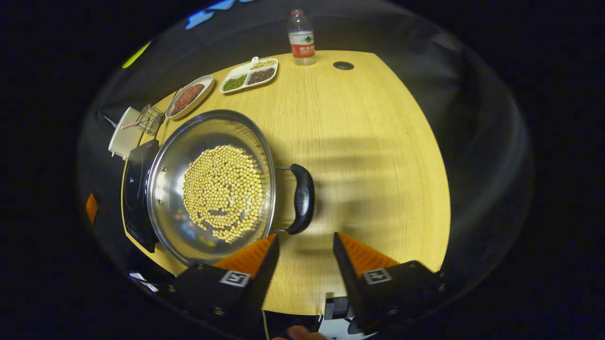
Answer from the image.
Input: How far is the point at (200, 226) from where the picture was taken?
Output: 206 millimeters
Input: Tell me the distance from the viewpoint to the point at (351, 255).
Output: 97 millimeters
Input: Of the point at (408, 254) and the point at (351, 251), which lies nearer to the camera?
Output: the point at (351, 251)
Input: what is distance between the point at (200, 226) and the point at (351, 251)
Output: 246 millimeters
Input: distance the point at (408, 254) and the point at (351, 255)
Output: 149 millimeters
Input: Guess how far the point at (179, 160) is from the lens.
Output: 214 millimeters
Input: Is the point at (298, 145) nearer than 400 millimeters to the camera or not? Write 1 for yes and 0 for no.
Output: 1
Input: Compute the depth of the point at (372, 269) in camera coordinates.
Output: 73 millimeters
